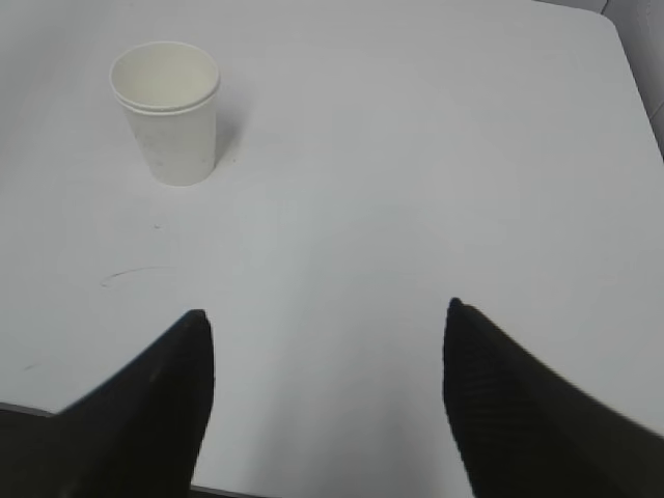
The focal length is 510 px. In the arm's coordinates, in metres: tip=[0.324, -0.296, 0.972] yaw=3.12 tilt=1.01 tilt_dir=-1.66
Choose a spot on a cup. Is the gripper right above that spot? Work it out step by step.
Cup: pixel (169, 112)
Spot straight below the gripper: (288, 471)
Offset right in the image ≈ -0.087 m
Offset up in the image ≈ 0.207 m
Image right, in the arm's axes = (cos(yaw), sin(yaw)) = (cos(3.12), sin(3.12)) = (-1.000, 0.022)
Image up, in the arm's axes = (-sin(yaw), cos(yaw)) = (-0.022, -1.000)
Move = offset right × image right + offset up × image up = -0.087 × (-1.000, 0.022) + 0.207 × (-0.022, -1.000) = (0.082, -0.209) m
Target = tip + move = (0.324, -0.296) + (0.082, -0.209) = (0.406, -0.505) m
Distance to move = √(0.082² + (-0.209)²) = 0.225 m
Lined up (within 0.02 m)? 0.225 ≥ 0.02, so no
